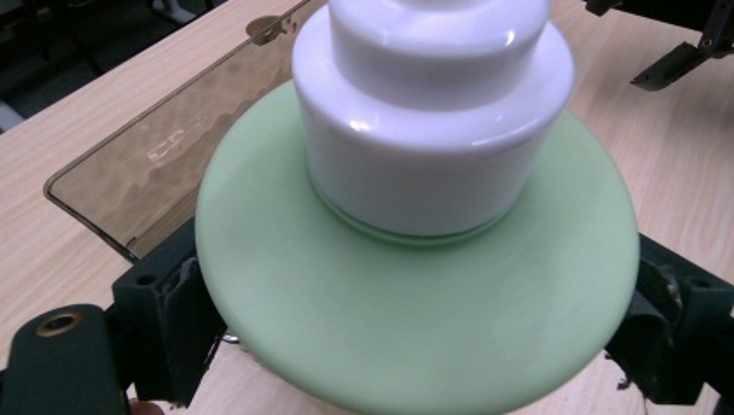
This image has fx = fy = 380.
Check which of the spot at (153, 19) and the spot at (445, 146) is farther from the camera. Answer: the spot at (153, 19)
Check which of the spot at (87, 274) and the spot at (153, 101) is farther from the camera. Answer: the spot at (153, 101)
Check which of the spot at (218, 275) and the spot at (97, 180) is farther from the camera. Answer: the spot at (97, 180)
